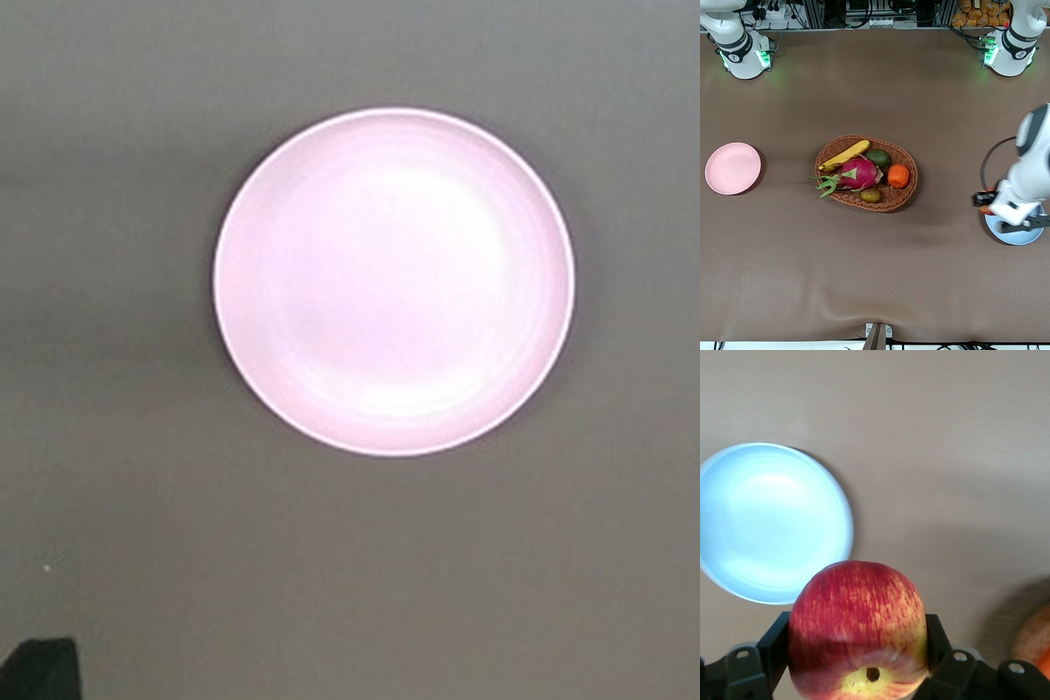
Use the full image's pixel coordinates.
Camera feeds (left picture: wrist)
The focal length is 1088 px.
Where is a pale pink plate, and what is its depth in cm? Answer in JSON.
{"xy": [398, 283], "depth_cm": 61.3}
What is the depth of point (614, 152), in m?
0.610
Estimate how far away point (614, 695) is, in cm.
68.7
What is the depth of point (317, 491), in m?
0.645
